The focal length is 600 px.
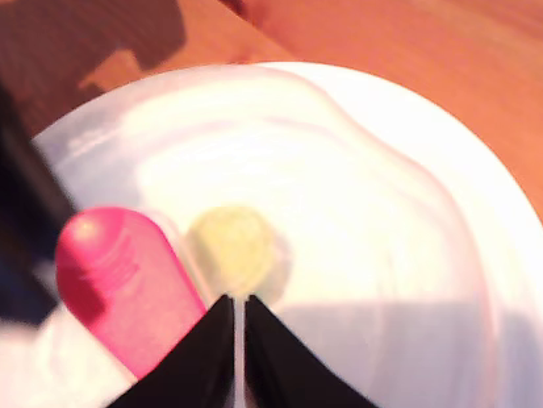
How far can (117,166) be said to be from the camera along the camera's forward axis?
23.1 cm

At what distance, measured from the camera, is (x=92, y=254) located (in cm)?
14.8

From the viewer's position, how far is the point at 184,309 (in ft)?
0.486

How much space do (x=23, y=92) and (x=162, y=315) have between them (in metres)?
0.199

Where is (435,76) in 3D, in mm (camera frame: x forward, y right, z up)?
(230, 62, 48)

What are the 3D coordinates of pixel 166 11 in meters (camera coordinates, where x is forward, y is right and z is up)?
(0.292, -0.052, 0.096)

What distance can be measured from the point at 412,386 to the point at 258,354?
0.292ft

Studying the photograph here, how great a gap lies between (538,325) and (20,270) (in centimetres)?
13.4

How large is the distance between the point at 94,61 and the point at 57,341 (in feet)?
0.473

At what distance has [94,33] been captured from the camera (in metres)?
0.301

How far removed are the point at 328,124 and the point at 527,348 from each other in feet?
0.314

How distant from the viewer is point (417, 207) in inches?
7.73

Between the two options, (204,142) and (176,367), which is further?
(204,142)

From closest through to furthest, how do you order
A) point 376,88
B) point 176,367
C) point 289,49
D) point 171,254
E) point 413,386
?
point 176,367 < point 171,254 < point 413,386 < point 376,88 < point 289,49

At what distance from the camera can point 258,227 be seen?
21.5 cm

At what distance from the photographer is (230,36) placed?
0.888 feet

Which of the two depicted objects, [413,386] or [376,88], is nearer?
[413,386]

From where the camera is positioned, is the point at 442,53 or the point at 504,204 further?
the point at 442,53

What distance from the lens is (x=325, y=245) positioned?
0.672ft

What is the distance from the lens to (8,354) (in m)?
0.211

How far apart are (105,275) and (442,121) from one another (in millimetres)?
117

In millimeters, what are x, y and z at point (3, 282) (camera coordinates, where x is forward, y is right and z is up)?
(120, -55, -16)

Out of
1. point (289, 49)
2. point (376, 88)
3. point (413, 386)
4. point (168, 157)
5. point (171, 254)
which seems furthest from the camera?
point (289, 49)
